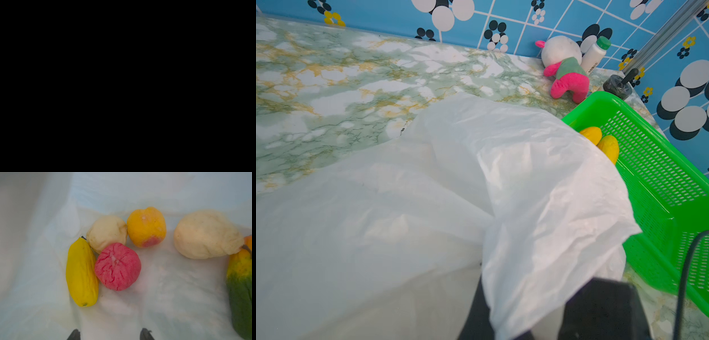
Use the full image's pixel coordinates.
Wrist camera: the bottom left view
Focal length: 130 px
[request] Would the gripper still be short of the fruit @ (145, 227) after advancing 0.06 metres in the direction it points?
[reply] yep
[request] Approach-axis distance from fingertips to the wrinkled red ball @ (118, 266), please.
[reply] 9.6 centimetres forward.
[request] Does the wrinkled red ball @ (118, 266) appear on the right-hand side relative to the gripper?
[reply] yep
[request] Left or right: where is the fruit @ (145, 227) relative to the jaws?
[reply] Looks like right.
